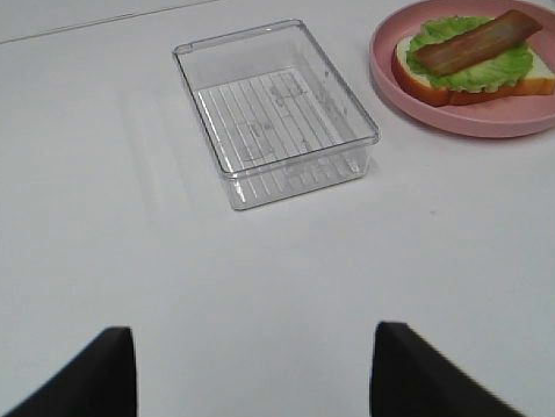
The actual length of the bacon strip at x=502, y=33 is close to one hundred twenty-two millimetres.
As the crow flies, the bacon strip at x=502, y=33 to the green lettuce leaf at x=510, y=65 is forty millimetres.
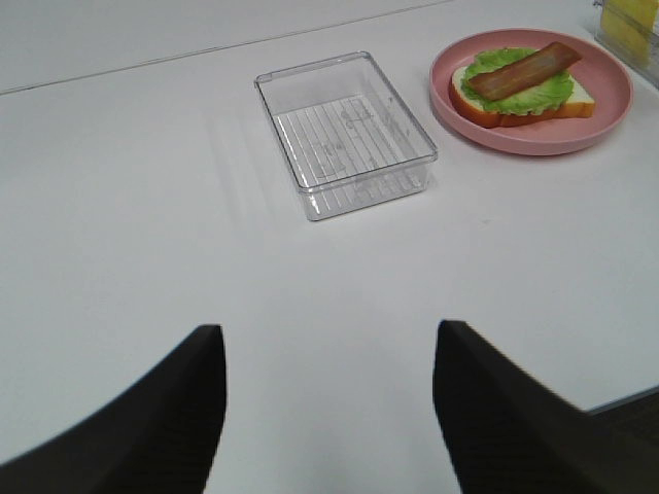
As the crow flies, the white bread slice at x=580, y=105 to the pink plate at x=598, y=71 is seventy-two millimetres.
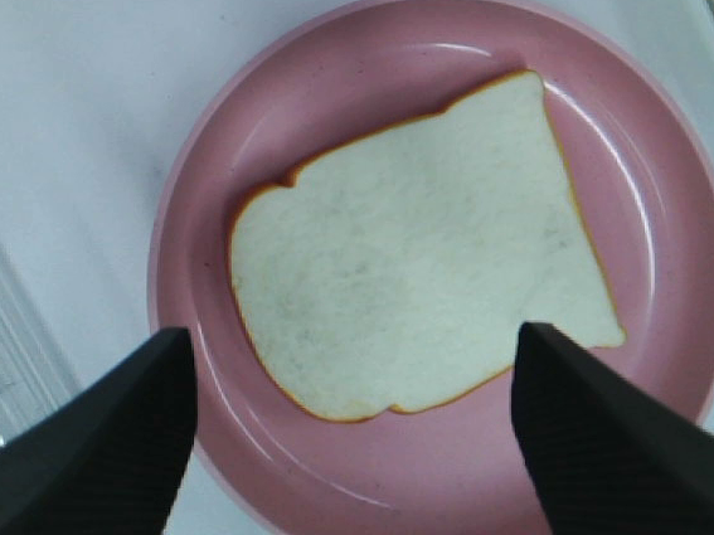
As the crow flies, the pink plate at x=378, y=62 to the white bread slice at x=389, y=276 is eighty-two millimetres.
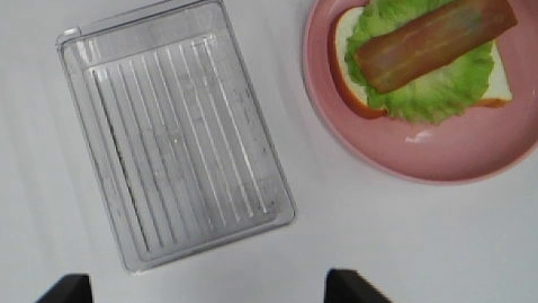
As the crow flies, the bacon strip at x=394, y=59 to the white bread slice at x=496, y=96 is eighty-seven millimetres.
